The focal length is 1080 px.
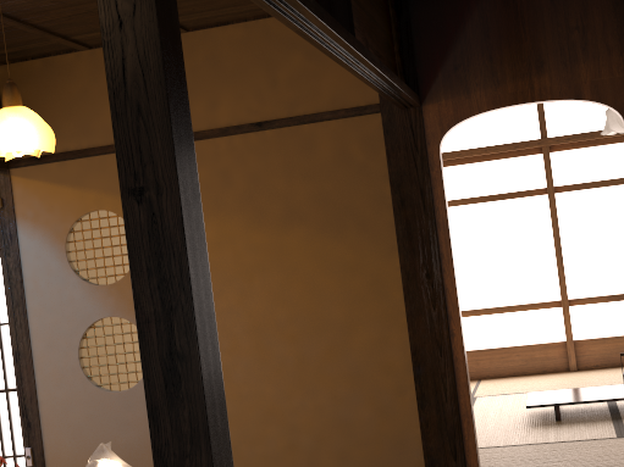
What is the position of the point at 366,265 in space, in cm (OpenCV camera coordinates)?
(29, 17, 567)

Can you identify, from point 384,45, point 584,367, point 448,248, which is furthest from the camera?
point 584,367

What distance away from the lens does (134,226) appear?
5.93ft

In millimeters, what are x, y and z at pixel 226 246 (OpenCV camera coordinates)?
(-462, 73, 5836)

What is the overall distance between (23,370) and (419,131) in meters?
2.59

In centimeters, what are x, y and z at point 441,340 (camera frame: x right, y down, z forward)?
(67, 55, 558)

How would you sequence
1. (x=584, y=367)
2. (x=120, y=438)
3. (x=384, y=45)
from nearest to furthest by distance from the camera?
1. (x=384, y=45)
2. (x=120, y=438)
3. (x=584, y=367)

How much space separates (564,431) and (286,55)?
3022mm

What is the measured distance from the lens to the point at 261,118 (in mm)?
5785

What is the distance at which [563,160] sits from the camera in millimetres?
13703

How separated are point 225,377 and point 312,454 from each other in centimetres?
62

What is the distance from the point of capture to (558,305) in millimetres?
9580

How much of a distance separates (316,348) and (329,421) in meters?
0.39

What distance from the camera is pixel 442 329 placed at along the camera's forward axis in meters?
5.58

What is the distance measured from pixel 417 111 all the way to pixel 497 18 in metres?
0.61

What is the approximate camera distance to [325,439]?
5728 millimetres

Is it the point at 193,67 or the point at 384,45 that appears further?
the point at 193,67

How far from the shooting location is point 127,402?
597 centimetres

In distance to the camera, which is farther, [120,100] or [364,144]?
[364,144]

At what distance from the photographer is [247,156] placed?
580cm

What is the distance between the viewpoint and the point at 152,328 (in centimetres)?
180

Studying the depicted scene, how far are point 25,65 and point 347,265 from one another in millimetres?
2159

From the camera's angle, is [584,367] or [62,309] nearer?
[62,309]
